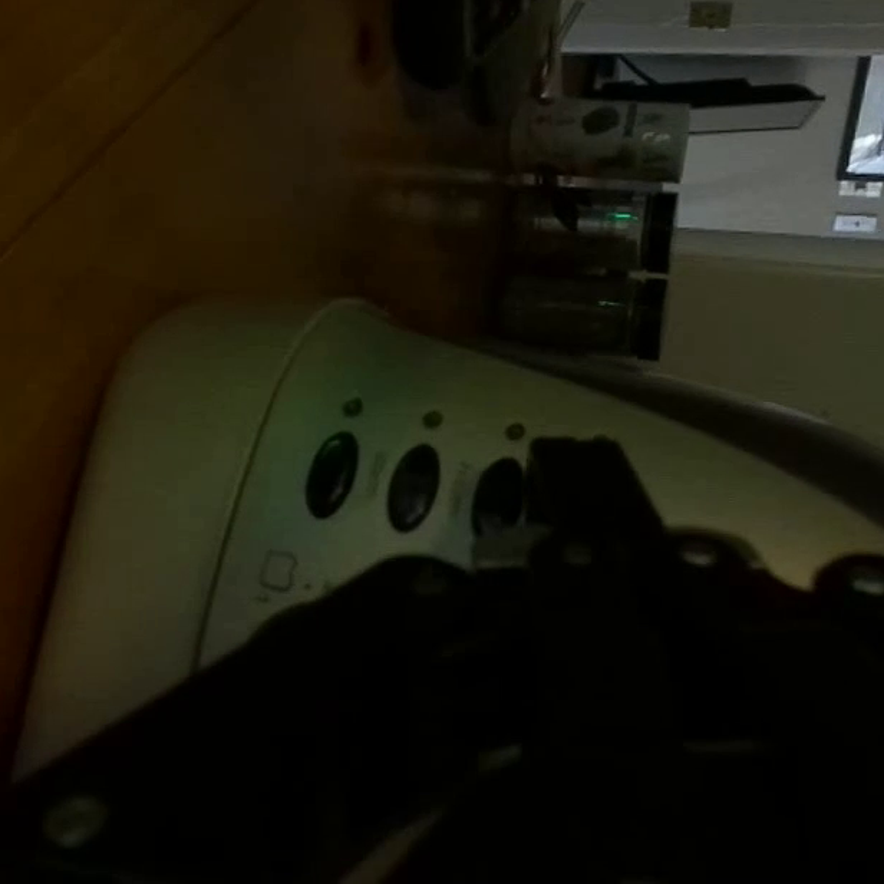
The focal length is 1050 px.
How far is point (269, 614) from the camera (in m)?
0.184
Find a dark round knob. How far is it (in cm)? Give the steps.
Location: (336, 458)
Endpoints: (319, 519), (344, 432)
Size in the image = √((344 − 319)² + (519 − 432)²) = 91 px
Real size ≈ 1.7 cm
Depth = focal length × real size / size in the image = 1050 × 1.7 / 91 = 19.6 cm
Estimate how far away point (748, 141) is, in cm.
279.9
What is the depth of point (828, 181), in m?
2.825
